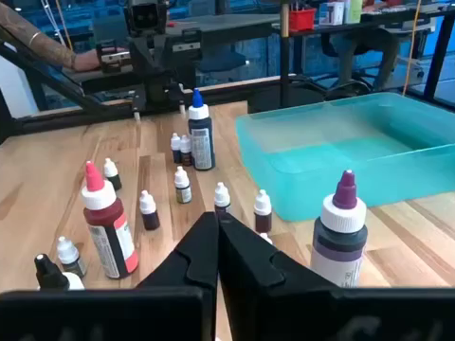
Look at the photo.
In a horizontally flipped copy of this photo, is the small bottle at [145, 200] to the left or right of the purple-capped bottle at [339, 227]? Right
Would the small bottle at [145, 200] sit on the left once the photo is rotated through 180 degrees? No
If you stood in front of the camera looking at it, would the purple-capped bottle at [339, 227] be on your left? Yes
